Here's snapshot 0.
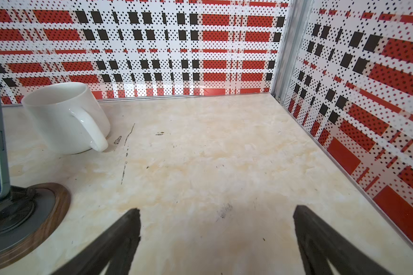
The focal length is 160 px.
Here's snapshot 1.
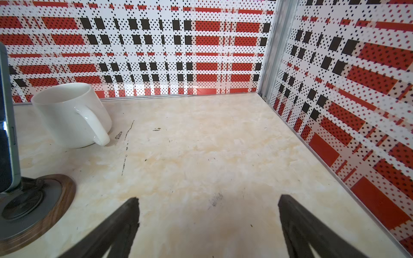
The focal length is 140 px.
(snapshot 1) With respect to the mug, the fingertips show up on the right side of the frame.
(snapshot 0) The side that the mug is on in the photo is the left.
